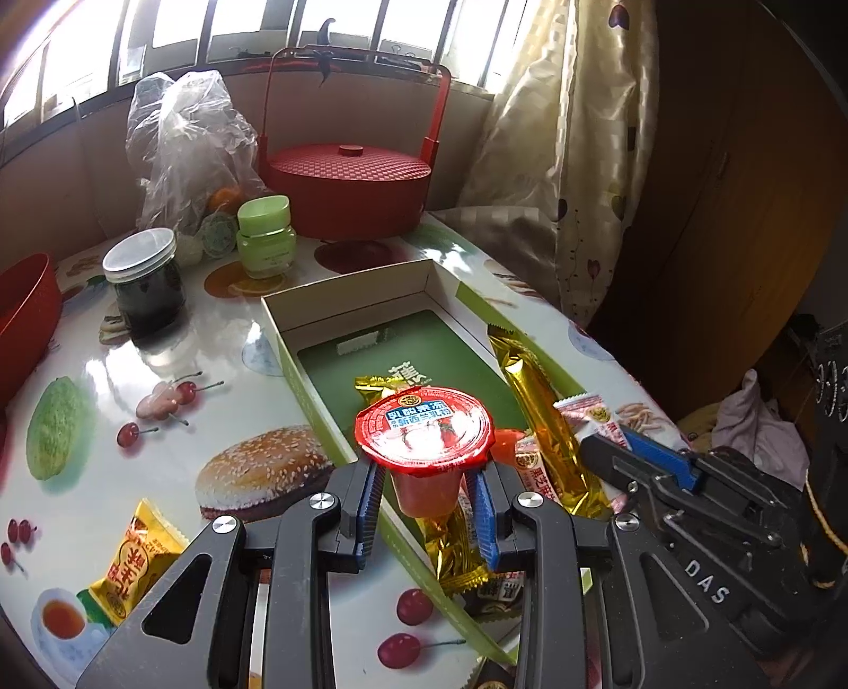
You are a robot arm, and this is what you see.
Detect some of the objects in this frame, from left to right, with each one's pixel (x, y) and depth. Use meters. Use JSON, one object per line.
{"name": "orange fruit", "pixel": [228, 200], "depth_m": 0.267}
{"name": "green cosmetic jar", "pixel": [266, 238], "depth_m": 0.245}
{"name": "red lidded basket", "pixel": [334, 191], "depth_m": 0.297}
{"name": "gold wrapped snack", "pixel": [373, 389], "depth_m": 0.192}
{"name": "green cardboard box", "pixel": [416, 321], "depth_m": 0.262}
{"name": "gold wrapped snack", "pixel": [450, 544], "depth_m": 0.115}
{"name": "beige curtain", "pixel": [553, 187], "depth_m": 0.547}
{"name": "gold wrapped snack", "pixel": [579, 491], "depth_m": 0.148}

